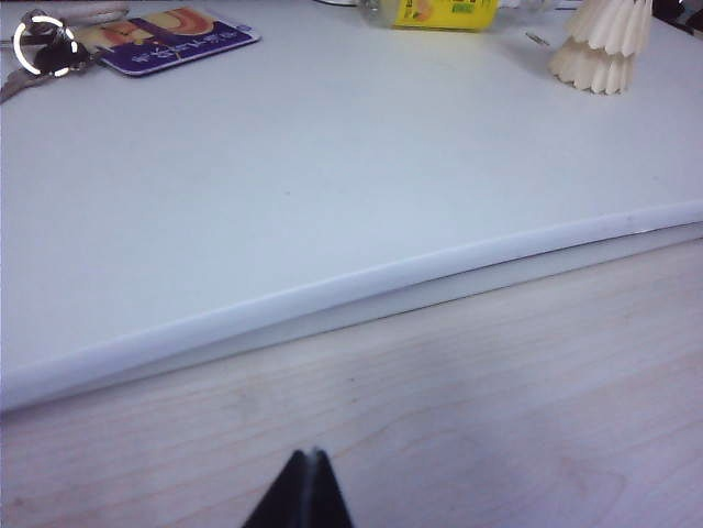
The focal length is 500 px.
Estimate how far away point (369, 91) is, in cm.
32.5
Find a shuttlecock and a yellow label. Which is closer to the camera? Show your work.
Shuttlecock: at (609, 30), depth ≈ 34.2 cm
Yellow label: at (437, 17), depth ≈ 40.3 cm
Compare the depths: 34.2 < 40.3
Closer: shuttlecock
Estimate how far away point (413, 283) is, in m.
0.22
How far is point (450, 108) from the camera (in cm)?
32.4
